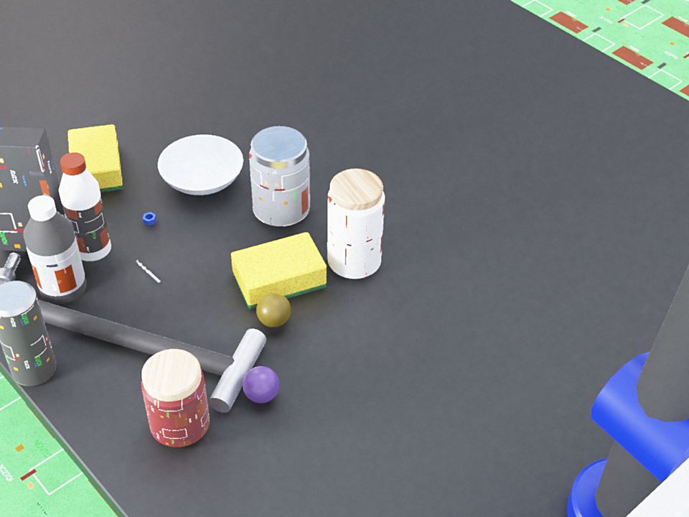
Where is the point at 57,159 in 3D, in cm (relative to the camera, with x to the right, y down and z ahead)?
(-42.0, -14.6, 152.4)

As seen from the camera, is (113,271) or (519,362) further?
(113,271)

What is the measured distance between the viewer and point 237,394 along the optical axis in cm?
122.3

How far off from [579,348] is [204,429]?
471 mm

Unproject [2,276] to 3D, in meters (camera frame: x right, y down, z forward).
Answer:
(-0.436, 0.022, 1.328)

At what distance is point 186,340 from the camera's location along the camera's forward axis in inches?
50.79

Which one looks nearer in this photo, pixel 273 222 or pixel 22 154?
pixel 22 154

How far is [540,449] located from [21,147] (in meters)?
0.71

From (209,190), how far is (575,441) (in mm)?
596

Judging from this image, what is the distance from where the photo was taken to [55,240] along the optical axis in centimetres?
125.7

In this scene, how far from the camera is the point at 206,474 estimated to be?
1.16 meters

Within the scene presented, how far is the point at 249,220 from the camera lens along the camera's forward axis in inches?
56.73

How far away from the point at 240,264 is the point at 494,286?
33.2 cm

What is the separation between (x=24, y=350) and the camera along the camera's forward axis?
3.892 ft

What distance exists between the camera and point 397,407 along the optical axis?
122.4 centimetres

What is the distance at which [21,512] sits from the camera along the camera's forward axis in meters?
1.82

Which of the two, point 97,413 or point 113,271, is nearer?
point 97,413

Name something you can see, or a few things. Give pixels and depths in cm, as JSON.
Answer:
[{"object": "bolt", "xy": [9, 268], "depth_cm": 134.5}, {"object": "jar", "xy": [355, 223], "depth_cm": 128.7}]
